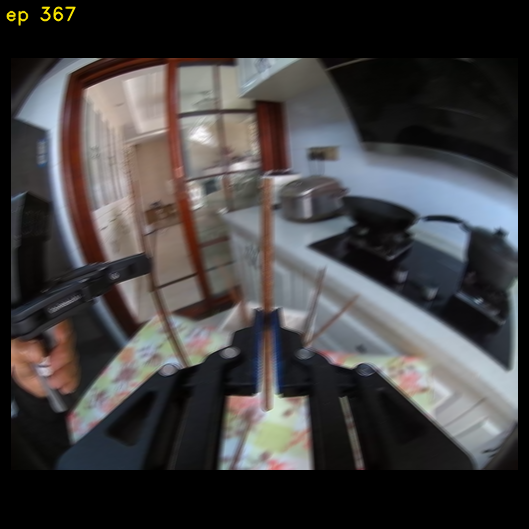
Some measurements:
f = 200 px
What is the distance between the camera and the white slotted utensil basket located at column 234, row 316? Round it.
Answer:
Depth: 35 cm.
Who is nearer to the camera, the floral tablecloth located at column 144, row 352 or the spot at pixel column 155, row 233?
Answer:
Closer: the floral tablecloth located at column 144, row 352
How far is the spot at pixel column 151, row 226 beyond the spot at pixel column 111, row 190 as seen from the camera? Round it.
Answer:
Something like 276 cm.
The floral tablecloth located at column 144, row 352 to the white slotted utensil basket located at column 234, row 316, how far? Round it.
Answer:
About 32 cm, straight-line.
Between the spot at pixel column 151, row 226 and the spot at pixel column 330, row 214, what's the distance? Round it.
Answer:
About 481 cm apart.
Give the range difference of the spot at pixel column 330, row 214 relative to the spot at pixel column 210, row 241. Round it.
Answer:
That's about -53 cm.
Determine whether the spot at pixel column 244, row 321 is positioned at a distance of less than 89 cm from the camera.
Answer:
Yes.
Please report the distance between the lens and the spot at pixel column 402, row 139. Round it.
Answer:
About 51 cm.
